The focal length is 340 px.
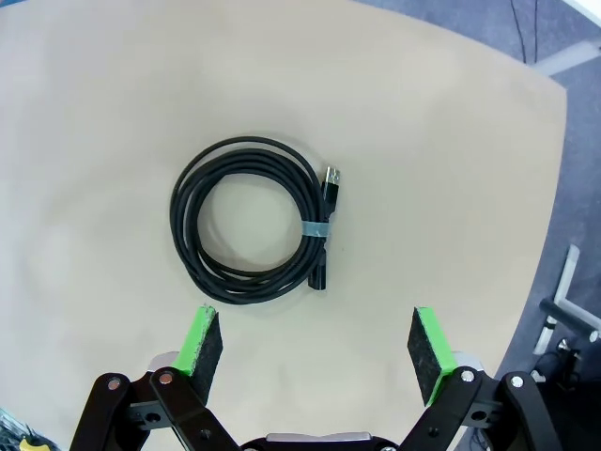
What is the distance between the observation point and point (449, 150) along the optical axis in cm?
25.8

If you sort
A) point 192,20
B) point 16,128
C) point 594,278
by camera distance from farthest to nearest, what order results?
point 594,278, point 16,128, point 192,20

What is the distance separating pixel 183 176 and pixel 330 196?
0.12 m

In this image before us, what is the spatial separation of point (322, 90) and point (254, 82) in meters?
0.06

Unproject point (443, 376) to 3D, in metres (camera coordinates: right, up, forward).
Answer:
(0.046, -0.046, 0.097)

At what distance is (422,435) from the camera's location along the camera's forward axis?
0.234 ft

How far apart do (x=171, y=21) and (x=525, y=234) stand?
37.7 cm

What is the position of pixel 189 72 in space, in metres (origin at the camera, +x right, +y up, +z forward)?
(-0.097, 0.138, 0.259)

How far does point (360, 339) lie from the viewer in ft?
0.93

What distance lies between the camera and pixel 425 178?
0.26m

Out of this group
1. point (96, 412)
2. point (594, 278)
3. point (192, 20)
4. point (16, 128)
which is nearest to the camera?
point (96, 412)

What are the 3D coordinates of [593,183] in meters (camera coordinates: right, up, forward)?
(1.259, 0.215, 1.072)

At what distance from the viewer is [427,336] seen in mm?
113

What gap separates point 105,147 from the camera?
271mm

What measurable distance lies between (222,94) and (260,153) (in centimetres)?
6.4

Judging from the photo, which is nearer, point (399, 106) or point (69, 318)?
point (399, 106)

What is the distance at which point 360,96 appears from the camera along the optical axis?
256 mm

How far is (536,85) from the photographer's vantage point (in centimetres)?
24.4

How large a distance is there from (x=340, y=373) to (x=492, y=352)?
0.15 metres

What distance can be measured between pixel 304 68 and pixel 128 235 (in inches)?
8.31

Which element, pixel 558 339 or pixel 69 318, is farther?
pixel 558 339

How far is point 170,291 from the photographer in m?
0.29

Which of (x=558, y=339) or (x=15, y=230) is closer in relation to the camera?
(x=15, y=230)
